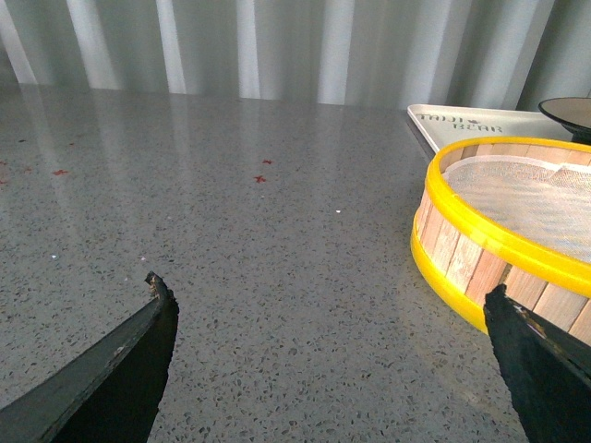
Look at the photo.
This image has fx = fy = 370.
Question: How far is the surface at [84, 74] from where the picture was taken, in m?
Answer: 0.726 metres

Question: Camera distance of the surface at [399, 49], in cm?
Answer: 66.9 centimetres

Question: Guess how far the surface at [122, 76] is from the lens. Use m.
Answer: 0.713 metres

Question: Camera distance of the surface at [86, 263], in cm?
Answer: 27.3 centimetres

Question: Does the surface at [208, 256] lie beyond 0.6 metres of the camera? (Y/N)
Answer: N

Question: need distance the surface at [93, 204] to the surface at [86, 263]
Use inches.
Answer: 3.7 inches

